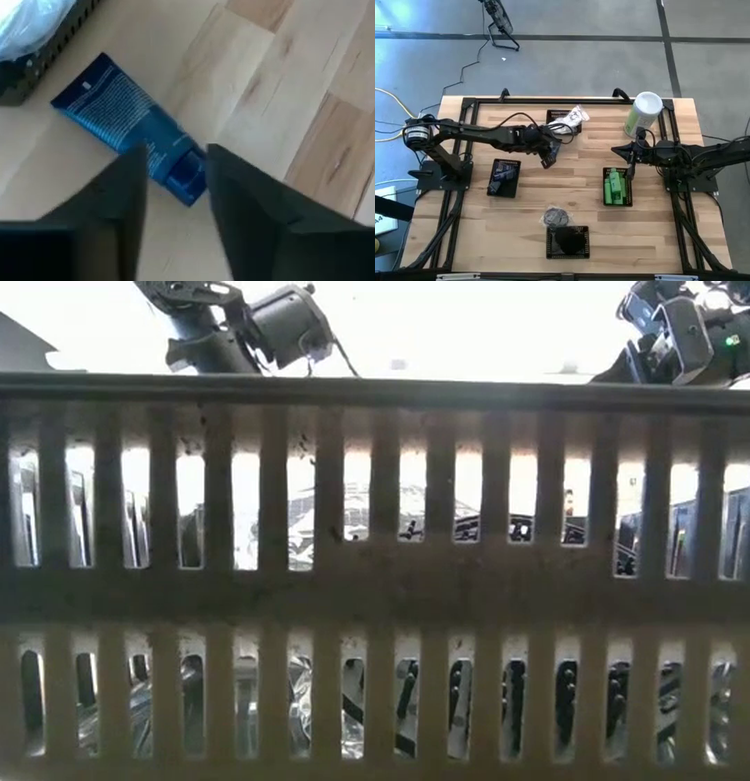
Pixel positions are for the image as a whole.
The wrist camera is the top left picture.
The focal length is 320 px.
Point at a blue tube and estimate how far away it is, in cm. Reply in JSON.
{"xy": [125, 122], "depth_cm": 17.8}
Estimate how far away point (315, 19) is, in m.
0.213
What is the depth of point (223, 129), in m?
0.195
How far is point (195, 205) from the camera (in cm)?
18.4
